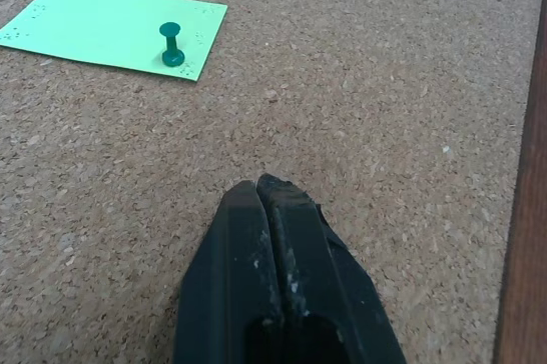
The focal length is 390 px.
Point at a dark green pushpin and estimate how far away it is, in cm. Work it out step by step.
Pixel: (173, 56)
Endpoints: (169, 22), (174, 66)
Size in pixels = √((174 − 169)² + (66 − 22)²) = 44 px
True size ≈ 1.5 cm
Depth = focal length × true size / size in pixels = 390 × 1.5 / 44 = 13.3 cm
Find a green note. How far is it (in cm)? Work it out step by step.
Pixel: (76, 22)
Endpoints: (23, 10), (211, 43)
Size in pixels = √((211 − 23)² + (43 − 10)²) = 191 px
True size ≈ 7.6 cm
Depth = focal length × true size / size in pixels = 390 × 7.6 / 191 = 15.5 cm
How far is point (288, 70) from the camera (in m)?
0.14
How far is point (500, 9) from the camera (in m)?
0.18
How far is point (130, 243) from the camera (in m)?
0.10
